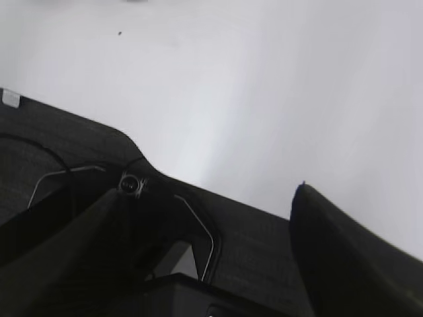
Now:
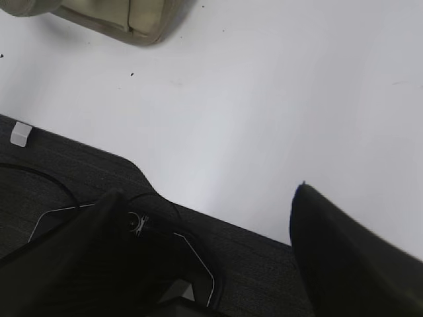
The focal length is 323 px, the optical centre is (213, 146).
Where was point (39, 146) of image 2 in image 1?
[32, 108]
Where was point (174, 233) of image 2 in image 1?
[173, 195]
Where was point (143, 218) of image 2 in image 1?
[142, 181]
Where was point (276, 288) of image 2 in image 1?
[273, 247]
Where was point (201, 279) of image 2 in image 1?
[201, 238]
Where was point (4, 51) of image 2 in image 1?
out of view
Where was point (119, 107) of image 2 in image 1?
[108, 71]
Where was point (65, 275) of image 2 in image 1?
on the gripper
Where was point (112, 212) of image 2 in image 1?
on the gripper
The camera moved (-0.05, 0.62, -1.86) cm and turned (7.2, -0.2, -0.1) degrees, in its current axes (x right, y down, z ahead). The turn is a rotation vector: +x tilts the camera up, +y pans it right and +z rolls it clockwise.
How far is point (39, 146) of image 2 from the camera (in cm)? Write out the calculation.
Same point in image 1: (32, 108)
Lens distortion: small
With the camera's turn undone = (32, 108) rotated by (-7.2, 0.2, 0.1) degrees = (35, 148)
Parallax in x = 35 - 39 = -4 px, too small to triangulate
Depth by eye ≈ 95.0 cm
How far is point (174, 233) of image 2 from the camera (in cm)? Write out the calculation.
Same point in image 1: (173, 195)
Lens distortion: small
With the camera's turn undone = (173, 195) rotated by (-7.2, 0.2, 0.1) degrees = (173, 237)
Parallax in y = 237 - 233 = 4 px, too small to triangulate
Depth by eye ≈ 82.8 cm
